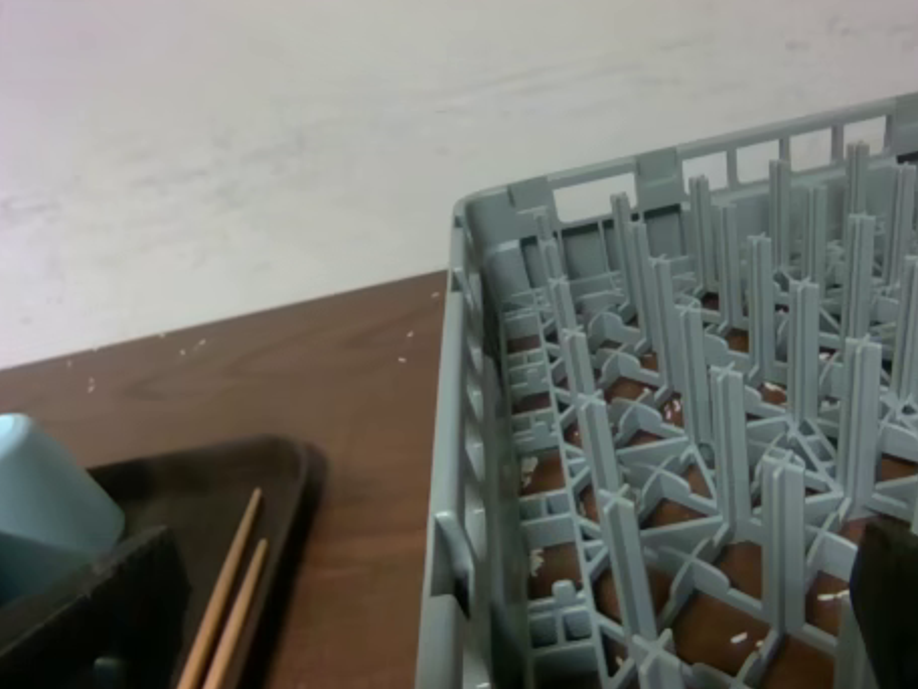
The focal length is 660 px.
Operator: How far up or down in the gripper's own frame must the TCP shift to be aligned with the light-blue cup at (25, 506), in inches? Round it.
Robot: Down by 6 inches
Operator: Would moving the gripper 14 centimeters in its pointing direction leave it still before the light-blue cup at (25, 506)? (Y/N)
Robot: Y
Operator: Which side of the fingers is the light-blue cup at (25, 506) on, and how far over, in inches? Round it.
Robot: Left by 10 inches
